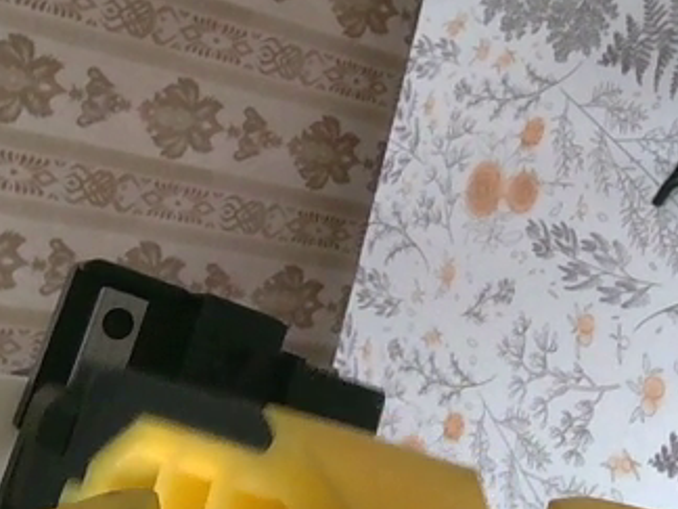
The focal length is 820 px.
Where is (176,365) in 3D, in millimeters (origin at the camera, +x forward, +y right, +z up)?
(159, -31, -21)

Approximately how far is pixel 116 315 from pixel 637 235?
35.3cm

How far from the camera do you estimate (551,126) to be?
0.516m

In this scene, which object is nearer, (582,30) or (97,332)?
(97,332)

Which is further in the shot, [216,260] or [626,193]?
[216,260]

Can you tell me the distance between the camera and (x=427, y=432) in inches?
22.92

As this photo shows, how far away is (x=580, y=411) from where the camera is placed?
462 mm

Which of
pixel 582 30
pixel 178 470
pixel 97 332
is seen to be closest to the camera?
pixel 178 470

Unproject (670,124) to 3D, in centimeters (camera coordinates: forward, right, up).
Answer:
(43.2, 17.8, 7.0)

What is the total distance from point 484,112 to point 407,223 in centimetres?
11.4

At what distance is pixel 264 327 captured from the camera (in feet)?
0.539

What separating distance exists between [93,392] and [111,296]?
32mm

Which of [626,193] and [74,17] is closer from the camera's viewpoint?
[626,193]

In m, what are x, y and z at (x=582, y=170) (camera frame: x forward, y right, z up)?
(0.486, 0.146, 0.050)

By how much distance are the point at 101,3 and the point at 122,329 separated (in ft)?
1.793

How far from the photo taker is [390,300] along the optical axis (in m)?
0.651

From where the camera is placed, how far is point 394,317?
2.107 feet

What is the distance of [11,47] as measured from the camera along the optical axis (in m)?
0.617

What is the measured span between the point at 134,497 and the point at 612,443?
0.395 metres

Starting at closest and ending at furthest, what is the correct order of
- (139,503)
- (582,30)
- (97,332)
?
1. (139,503)
2. (97,332)
3. (582,30)

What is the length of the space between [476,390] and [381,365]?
0.118 meters

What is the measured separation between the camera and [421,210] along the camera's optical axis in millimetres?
631

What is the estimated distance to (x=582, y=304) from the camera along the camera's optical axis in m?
0.471
